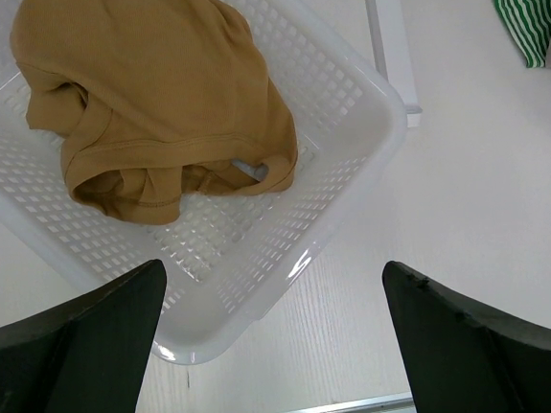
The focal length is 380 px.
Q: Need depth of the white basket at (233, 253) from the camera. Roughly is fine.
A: 36 cm
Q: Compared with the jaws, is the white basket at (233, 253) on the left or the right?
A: left
